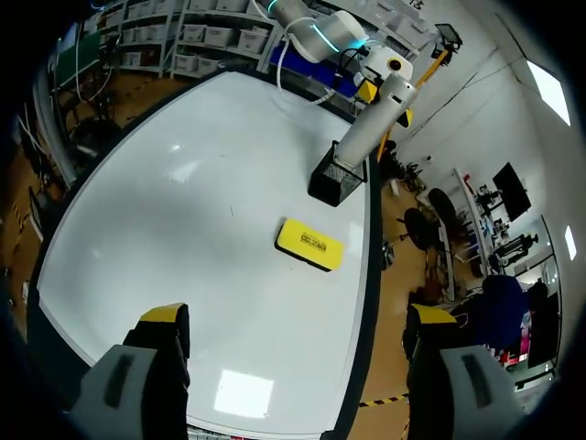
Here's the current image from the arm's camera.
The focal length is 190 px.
Guess the length of the yellow eraser at pixel (302,242). Roughly is fine.
11 cm.
